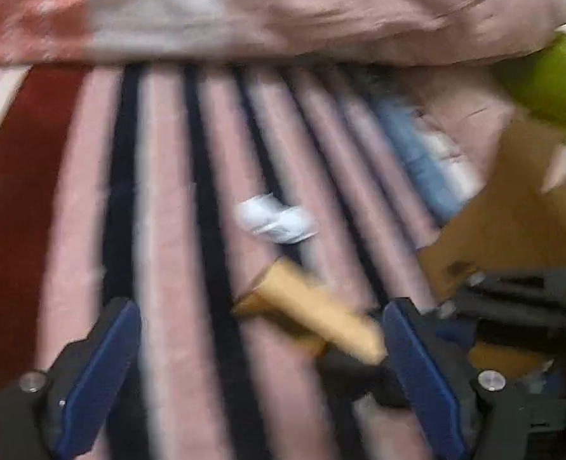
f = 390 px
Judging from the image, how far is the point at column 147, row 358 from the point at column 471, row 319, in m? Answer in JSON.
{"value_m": 0.178}
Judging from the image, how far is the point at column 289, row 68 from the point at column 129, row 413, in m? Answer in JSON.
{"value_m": 0.503}
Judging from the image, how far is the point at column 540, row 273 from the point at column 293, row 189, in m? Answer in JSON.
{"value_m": 0.239}
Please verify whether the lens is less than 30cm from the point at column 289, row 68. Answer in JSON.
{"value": false}
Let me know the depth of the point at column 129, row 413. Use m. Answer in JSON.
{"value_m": 0.187}
